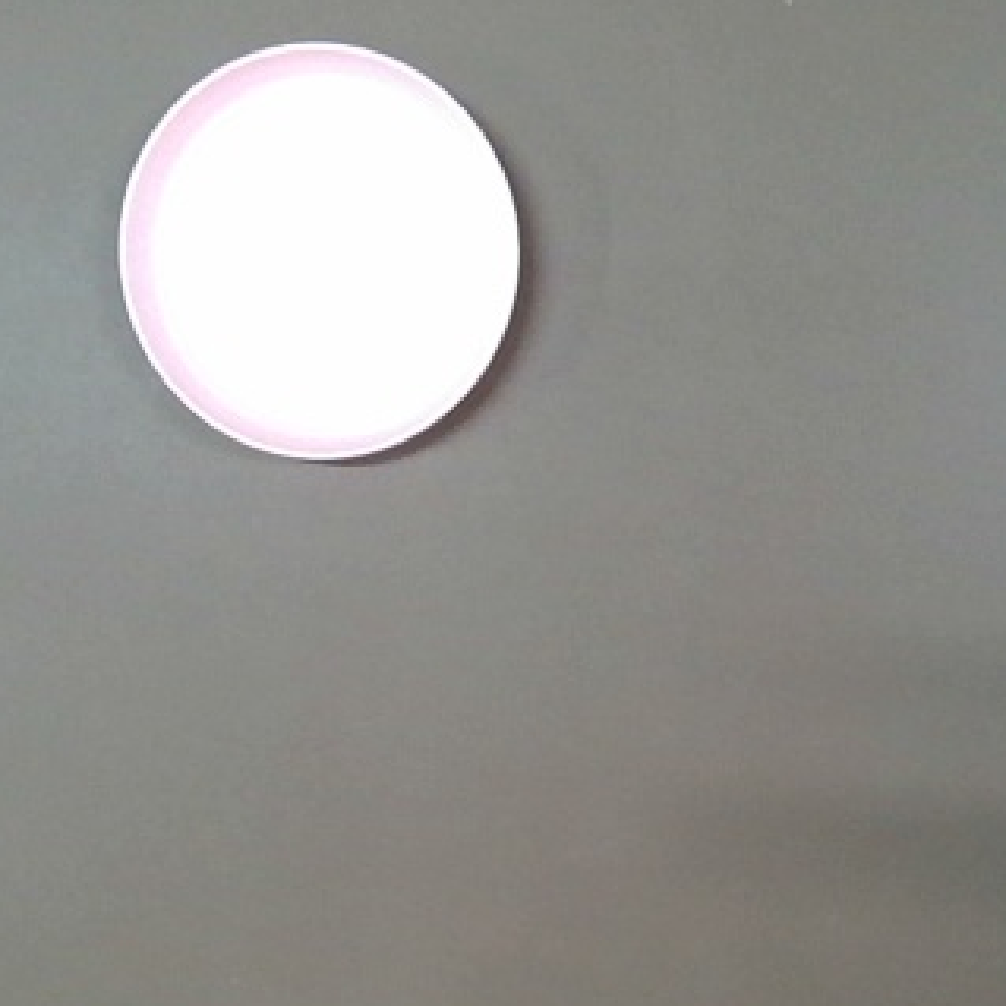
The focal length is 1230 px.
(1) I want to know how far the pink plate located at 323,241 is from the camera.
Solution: Depth: 24.3 in.
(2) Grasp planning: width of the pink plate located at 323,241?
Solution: Somewhere near 7.8 in.
